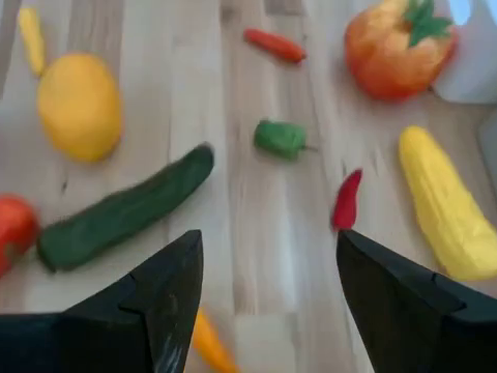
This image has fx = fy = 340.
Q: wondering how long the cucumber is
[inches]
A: Around 4.8 inches.
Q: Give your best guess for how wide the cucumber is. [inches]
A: Around 1.2 inches.
